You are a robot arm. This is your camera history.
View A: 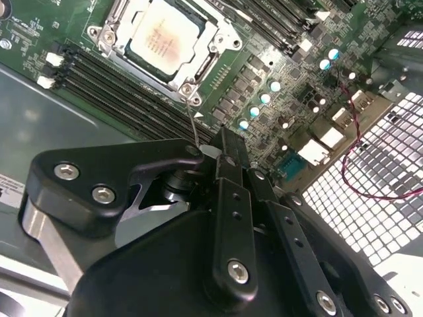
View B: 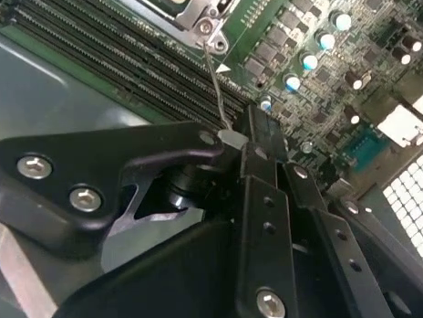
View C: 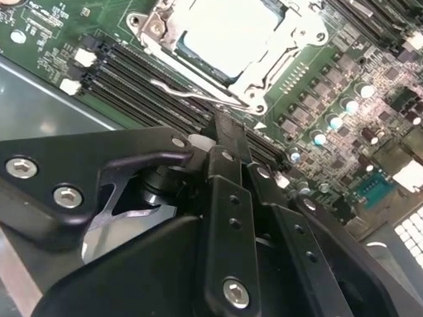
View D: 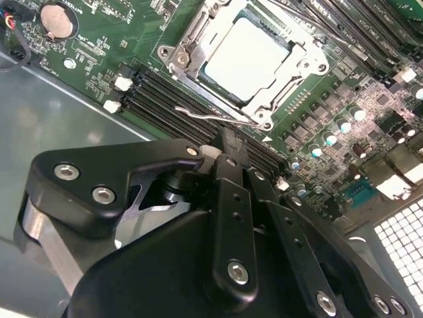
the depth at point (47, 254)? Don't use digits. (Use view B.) Three inches
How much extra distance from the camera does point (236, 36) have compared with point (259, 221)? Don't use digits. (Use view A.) Four inches
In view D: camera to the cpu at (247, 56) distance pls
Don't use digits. Seven inches
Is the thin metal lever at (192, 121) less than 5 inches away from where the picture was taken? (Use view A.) No
